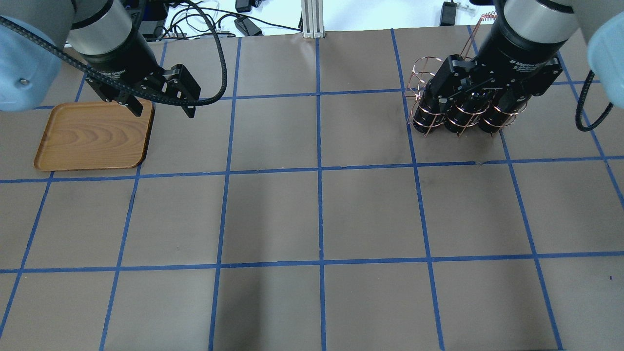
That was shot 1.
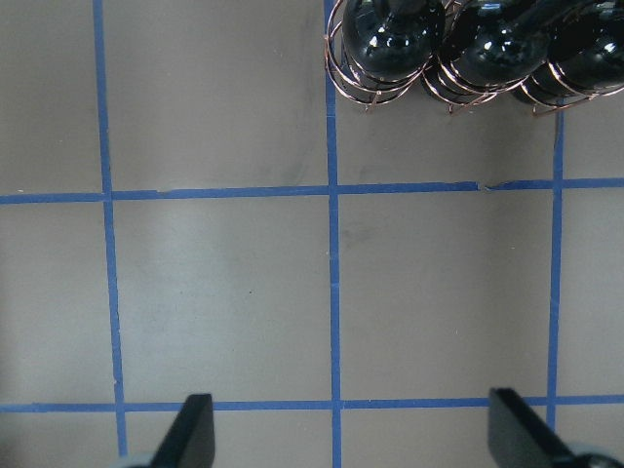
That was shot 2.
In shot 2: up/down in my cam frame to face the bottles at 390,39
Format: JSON {"answer": "up"}
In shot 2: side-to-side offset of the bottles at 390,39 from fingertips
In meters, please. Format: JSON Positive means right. {"right_m": 0.037}
